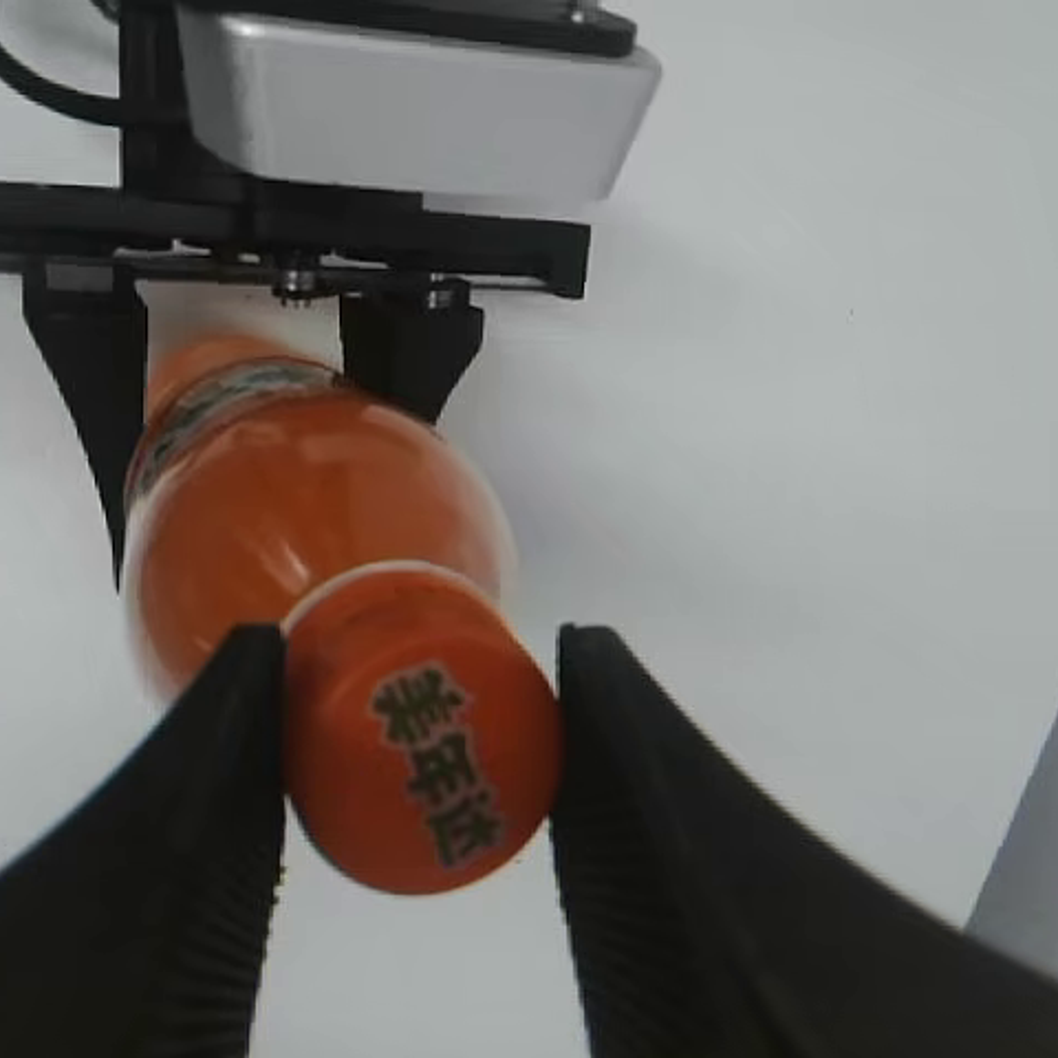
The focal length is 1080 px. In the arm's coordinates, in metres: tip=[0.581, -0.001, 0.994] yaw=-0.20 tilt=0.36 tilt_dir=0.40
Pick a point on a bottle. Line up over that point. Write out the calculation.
Bottle: pixel (300, 519)
Where the gripper would land: (425, 714)
Error right in the picture ≈ -0.007 m
Error up in the picture ≈ 0.017 m
Picture right, in the arm's axes = (cos(yaw), sin(yaw)) = (cos(-0.20), sin(-0.20)) = (0.980, -0.199)
Picture up, in the arm's axes = (-sin(yaw), cos(yaw)) = (0.199, 0.980)
Move = error right × picture right + error up × picture up = -0.007 × (0.980, -0.199) + 0.017 × (0.199, 0.980) = (-0.003, 0.018) m
Goal = tip + move = (0.581, -0.001) + (-0.003, 0.018) = (0.578, 0.017) m
Distance to move = √((-0.003)² + 0.018²) = 0.018 m
Lined up before the move (within 0.02 m)? 0.018 < 0.02, so yes
